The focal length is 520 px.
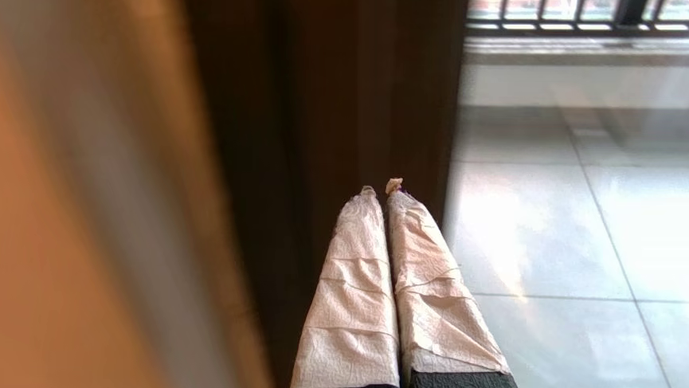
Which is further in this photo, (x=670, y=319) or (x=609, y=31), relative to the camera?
(x=609, y=31)

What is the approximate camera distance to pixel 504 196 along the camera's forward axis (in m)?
1.533

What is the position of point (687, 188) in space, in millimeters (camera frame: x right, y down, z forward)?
(999, -14, 1518)

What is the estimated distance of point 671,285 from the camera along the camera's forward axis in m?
1.277

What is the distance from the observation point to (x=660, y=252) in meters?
1.358

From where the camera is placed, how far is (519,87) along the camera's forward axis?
157.1 centimetres

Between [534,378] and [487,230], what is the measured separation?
1.467 ft

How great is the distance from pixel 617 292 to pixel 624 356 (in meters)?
0.185

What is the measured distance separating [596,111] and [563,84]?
13.6 centimetres

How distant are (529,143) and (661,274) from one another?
555mm

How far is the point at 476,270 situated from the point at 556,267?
0.207 metres

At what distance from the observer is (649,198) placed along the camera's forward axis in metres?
1.504

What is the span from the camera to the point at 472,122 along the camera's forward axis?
65.15 inches

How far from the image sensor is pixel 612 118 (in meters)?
1.627

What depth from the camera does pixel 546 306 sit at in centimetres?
124.1

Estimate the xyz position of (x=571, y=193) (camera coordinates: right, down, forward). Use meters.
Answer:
(0.667, 0.002, 1.534)

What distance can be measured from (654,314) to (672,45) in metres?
0.835

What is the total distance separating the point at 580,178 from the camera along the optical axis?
1577mm

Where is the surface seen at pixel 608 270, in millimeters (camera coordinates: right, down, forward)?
(675, 198, 1319)
